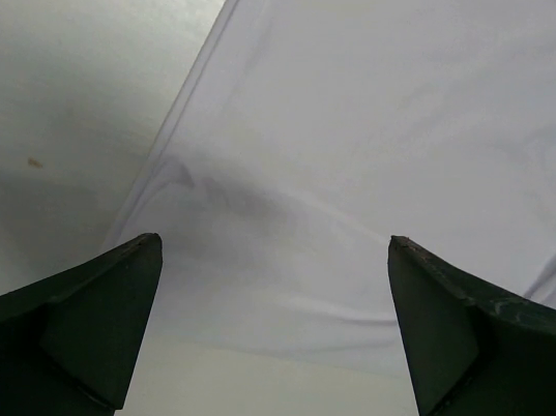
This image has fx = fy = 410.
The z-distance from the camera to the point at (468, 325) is 81 mm.
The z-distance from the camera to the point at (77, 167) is 200 mm.
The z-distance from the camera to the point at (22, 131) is 186 mm.
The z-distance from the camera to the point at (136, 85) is 194 mm.
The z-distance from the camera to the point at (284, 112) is 225 mm.
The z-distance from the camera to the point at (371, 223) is 278 mm.
